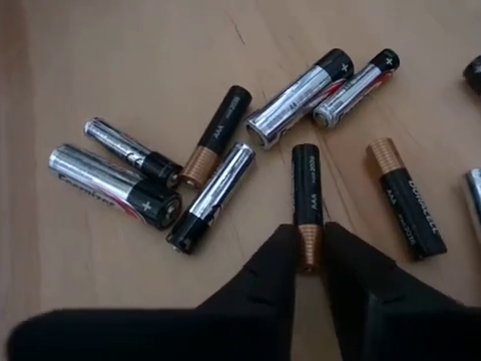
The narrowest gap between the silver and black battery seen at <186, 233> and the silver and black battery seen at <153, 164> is 11mm.
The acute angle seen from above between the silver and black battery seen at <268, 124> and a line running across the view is 41°.
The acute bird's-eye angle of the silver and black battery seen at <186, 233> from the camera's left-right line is 56°.
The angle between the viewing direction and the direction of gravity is 25°.
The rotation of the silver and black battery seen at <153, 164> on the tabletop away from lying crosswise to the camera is 35°.
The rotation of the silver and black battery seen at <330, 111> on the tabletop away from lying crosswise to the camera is 41°.
